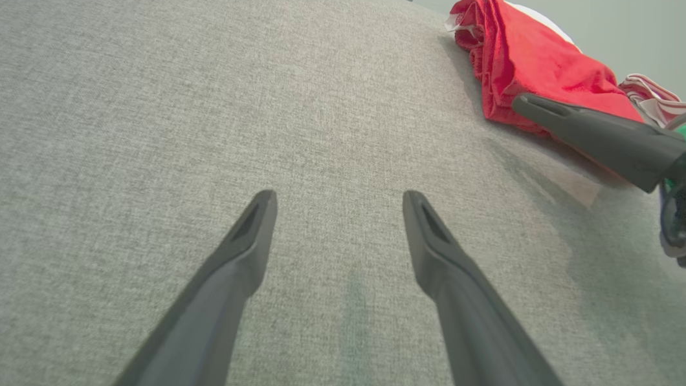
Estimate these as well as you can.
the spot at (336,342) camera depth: 0.118m
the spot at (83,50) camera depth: 0.145m
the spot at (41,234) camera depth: 0.102m
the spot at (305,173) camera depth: 0.150m
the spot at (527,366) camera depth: 0.059m
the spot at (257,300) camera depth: 0.116m
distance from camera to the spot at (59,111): 0.125m
